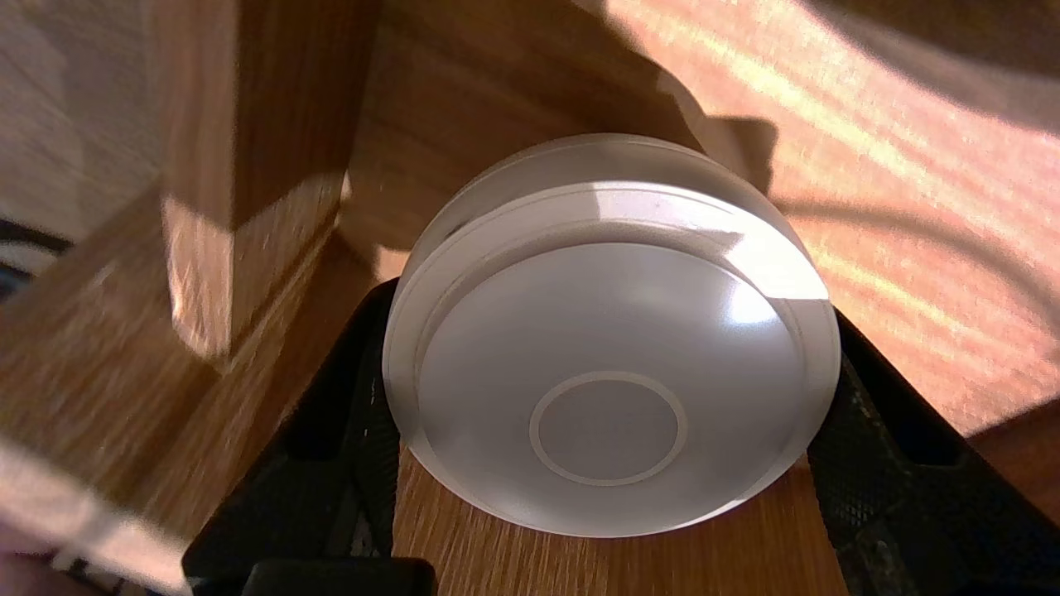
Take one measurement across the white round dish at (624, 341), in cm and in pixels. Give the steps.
Real size ≈ 7.0 cm
Edges: (401, 278), (830, 401)
Apparent size = √((830 - 401)² + (401 - 278)²) = 446 px
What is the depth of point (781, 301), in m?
0.08
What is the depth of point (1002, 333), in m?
0.16
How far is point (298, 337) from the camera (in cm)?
16.0
